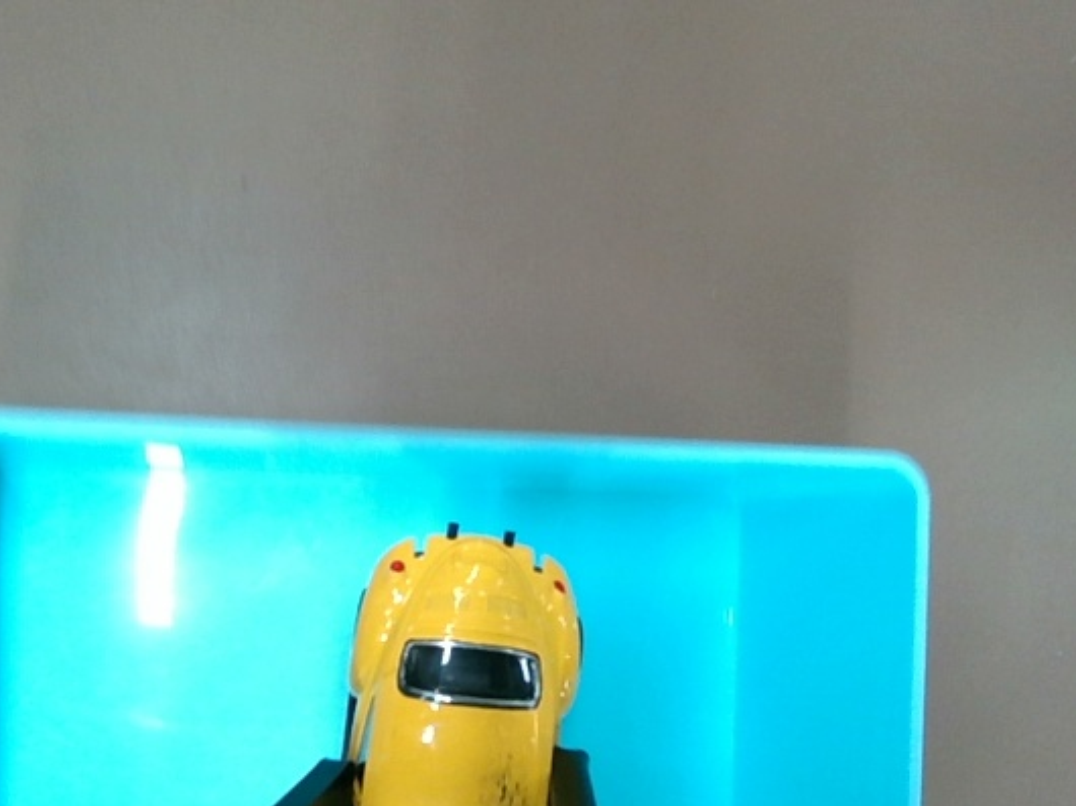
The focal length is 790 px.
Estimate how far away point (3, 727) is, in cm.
28.0
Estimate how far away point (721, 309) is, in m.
0.33
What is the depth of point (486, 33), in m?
0.31
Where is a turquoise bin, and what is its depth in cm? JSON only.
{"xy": [96, 610], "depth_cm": 28.5}
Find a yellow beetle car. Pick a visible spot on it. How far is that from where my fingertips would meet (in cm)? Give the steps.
Where the fingertips would meet: at (444, 793), depth ≈ 16.4 cm
Yellow beetle car: at (467, 650), depth ≈ 14.5 cm
Ahead = object depth - fingertip depth = 14.5 - 16.4 = -1.9 cm
Right of the fingertips ≈ 0.6 cm
Down from the fingertips ≈ -3.4 cm
Total distance = √(ahead² + right² + down²) = √((-1.9)² + 0.6² + (-3.4)²) = 3.9 cm
